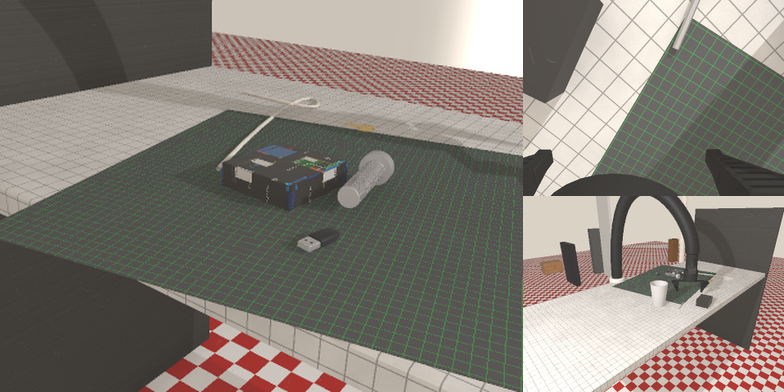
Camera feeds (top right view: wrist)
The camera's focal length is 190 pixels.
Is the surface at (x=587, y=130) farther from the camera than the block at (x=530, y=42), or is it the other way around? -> the surface at (x=587, y=130)
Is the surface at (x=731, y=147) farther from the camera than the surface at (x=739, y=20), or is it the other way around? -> the surface at (x=731, y=147)
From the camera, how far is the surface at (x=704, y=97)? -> about 5.8in
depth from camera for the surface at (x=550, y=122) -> about 5.7in
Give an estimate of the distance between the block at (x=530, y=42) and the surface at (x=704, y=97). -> about 4.7in
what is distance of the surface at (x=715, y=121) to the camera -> about 6.0in
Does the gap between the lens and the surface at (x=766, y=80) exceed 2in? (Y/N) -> Y
